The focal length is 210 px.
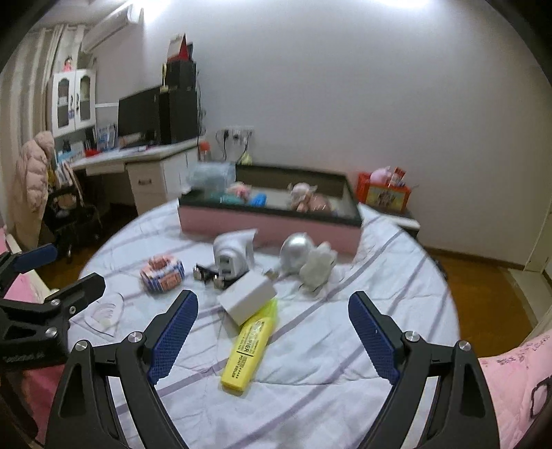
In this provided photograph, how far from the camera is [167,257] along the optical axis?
24.1cm

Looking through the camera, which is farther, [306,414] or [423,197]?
[423,197]

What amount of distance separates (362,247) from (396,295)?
0.103 metres

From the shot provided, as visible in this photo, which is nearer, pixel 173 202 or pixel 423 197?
pixel 173 202

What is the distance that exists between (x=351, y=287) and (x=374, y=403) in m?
0.143

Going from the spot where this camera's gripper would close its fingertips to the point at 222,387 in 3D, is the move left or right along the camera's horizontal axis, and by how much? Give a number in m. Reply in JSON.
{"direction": "left", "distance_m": 0.040}

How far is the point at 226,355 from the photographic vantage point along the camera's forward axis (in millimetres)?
164

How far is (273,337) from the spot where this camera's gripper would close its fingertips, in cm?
7.9

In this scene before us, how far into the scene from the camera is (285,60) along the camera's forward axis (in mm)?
1020

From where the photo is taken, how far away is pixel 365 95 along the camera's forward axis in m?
1.045

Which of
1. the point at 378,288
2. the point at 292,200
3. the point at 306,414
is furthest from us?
the point at 292,200

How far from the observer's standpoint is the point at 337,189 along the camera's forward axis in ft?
1.534

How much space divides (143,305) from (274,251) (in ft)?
0.616

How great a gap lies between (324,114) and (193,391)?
1443 millimetres

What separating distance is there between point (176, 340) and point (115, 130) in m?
2.284

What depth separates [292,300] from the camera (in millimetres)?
224

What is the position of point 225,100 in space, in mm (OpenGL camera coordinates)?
(-318, 942, -1237)

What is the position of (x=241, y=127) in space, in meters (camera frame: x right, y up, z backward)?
(-0.209, 0.752, -1.327)

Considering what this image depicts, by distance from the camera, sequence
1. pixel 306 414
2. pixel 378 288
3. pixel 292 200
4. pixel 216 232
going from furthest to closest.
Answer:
pixel 292 200 → pixel 216 232 → pixel 378 288 → pixel 306 414

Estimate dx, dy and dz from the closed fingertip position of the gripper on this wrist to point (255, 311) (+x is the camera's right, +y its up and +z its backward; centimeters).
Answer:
(-1.6, -3.3, -5.9)

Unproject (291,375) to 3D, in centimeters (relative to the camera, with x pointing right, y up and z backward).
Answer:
(1.7, -11.5, -15.0)

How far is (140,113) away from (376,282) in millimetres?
1783

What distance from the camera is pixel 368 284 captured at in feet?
0.790

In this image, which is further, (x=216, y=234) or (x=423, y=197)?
(x=423, y=197)

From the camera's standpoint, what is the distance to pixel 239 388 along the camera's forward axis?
13.2 cm

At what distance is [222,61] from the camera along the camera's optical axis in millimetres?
1075

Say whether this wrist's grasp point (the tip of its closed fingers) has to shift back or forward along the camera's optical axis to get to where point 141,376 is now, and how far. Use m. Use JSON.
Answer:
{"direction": "back", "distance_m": 0.082}
